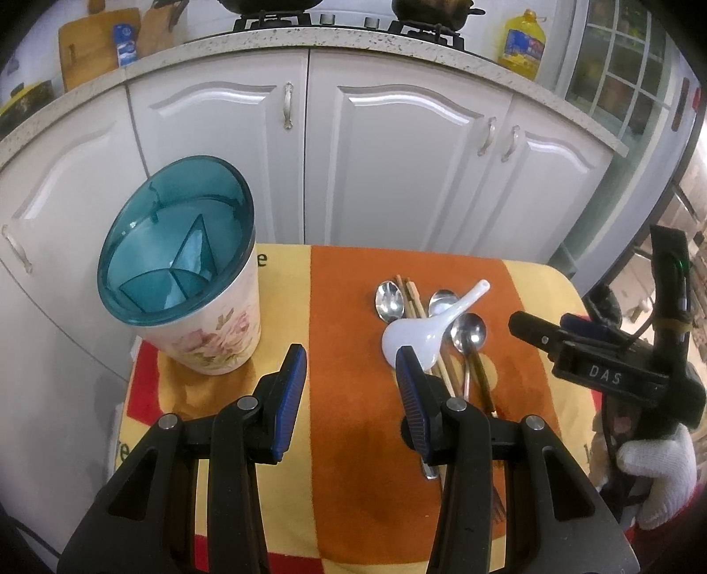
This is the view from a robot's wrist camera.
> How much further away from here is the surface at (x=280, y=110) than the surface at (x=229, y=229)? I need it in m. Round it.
0.29 m
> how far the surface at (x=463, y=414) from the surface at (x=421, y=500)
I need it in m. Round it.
0.16 m
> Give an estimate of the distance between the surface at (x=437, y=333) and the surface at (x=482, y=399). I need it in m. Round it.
0.08 m
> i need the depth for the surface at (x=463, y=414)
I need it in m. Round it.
0.07 m
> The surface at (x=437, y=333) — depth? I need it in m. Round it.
0.24 m
